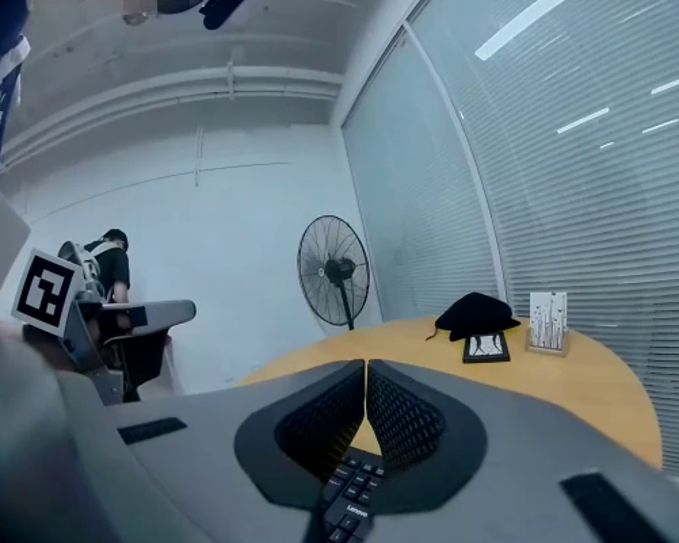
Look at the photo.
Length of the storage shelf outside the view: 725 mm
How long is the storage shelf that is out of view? The storage shelf is 725 mm long.
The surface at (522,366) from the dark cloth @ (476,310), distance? I get 0.9 feet.
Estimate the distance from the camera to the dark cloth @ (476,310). The depth is 1.9 feet.
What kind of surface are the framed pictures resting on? They are on a light wooden table with a rounded edge.
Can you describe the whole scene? A gripper with dark textured fingers reaches over a light wooden table that holds a black soft item, two small framed pictures and part of a Lenovo keyboard. Behind the table are a black fan, a white wall and glass panels with blinds. On the left, a person in dark clothes stands beyond another device that carries a black and white square marker.
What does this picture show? It shows a gripper's view of a room with a wooden-topped table holding a few items, a large standing fan, and a person in the background.
